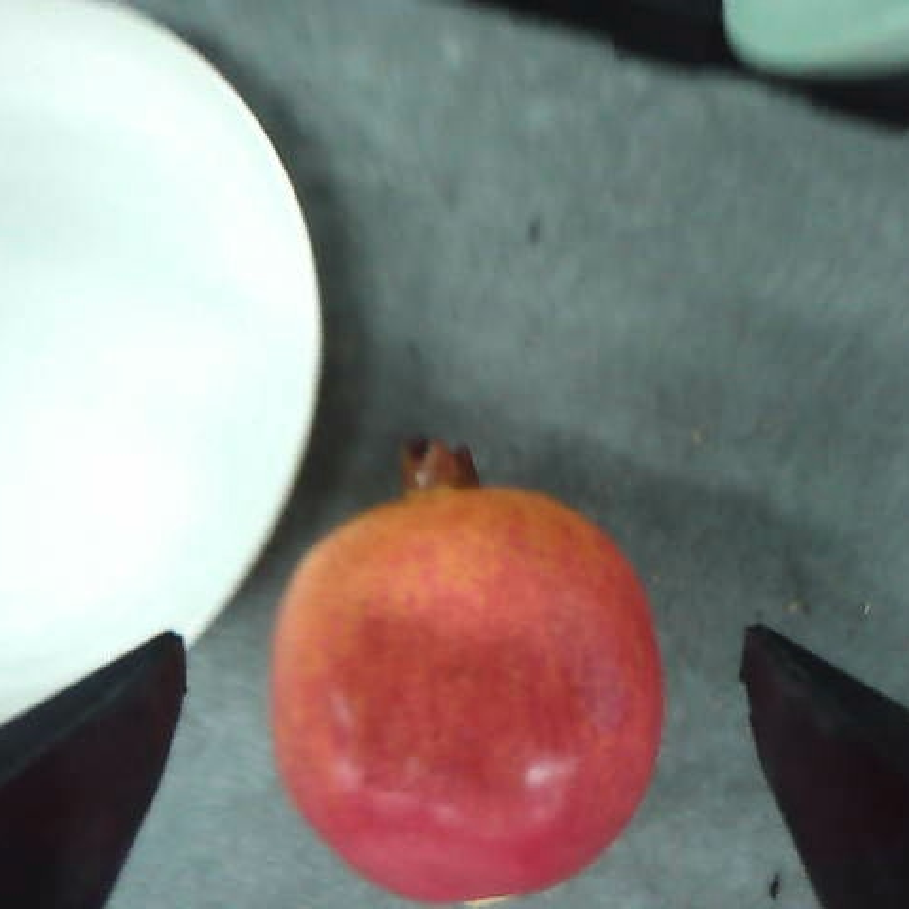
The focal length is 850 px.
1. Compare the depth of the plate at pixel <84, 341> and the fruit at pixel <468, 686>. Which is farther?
The plate
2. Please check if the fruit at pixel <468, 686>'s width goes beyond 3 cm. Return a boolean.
True
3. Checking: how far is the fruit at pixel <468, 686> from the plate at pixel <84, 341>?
Approximately 0.15 m
